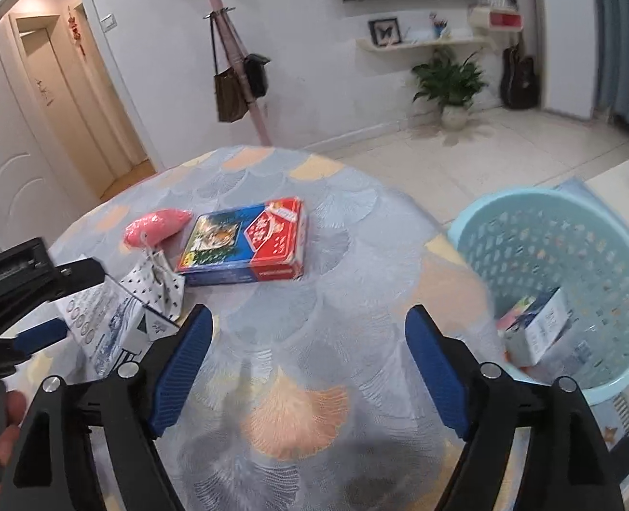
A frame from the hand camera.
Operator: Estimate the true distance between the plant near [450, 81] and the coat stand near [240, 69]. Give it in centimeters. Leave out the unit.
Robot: 118.8
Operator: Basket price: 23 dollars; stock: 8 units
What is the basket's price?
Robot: The basket's price is 23 dollars.
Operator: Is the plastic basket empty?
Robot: No, there are items inside the basket.
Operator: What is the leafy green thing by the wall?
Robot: A potted plant
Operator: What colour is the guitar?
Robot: Black
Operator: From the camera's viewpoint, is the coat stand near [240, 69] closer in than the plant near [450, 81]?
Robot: yes
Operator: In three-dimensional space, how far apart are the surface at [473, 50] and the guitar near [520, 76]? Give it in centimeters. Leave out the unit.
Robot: 49.1
